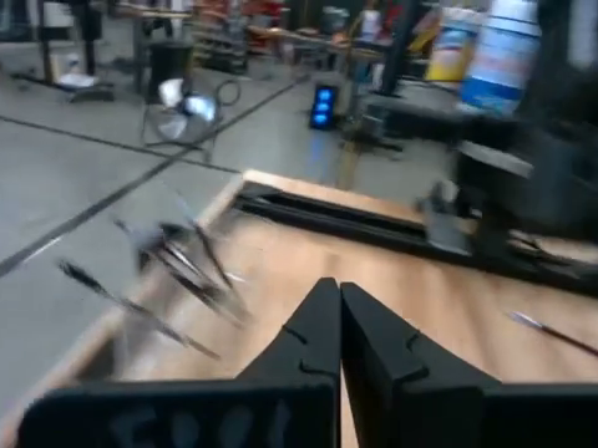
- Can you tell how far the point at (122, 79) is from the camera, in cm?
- Approximately 381.0 cm.
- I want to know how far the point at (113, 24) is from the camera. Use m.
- Maybe 4.106 m.
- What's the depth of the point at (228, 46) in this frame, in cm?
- 479.1 cm from the camera.
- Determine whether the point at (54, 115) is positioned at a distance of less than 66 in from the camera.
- Nope
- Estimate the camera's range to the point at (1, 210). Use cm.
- Maybe 200.4 cm.
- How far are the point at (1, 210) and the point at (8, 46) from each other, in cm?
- 262.7 cm
